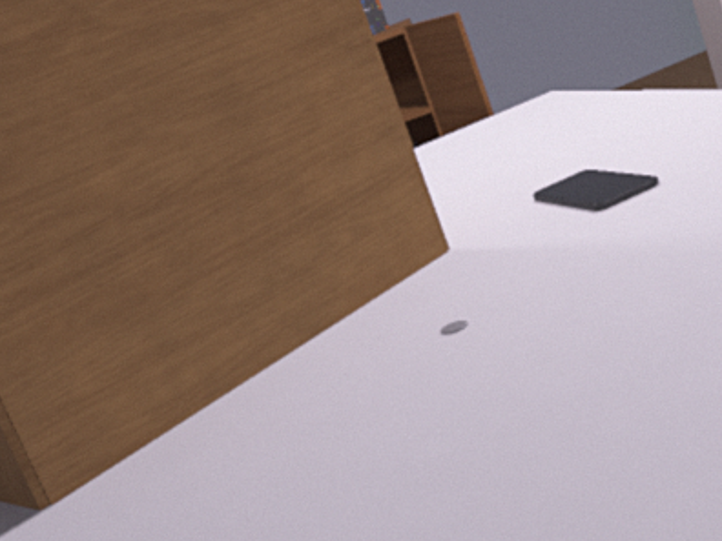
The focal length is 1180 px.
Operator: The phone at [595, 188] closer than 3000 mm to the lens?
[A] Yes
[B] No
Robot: A
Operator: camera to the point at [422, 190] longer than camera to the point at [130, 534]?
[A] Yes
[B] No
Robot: A
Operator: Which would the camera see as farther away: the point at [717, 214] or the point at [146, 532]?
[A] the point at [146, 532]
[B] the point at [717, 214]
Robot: B
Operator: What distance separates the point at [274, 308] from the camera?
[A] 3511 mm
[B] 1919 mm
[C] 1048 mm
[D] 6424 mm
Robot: C
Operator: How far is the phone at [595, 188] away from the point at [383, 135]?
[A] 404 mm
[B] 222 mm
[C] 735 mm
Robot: B
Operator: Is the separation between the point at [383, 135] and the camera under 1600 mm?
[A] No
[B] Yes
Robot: B
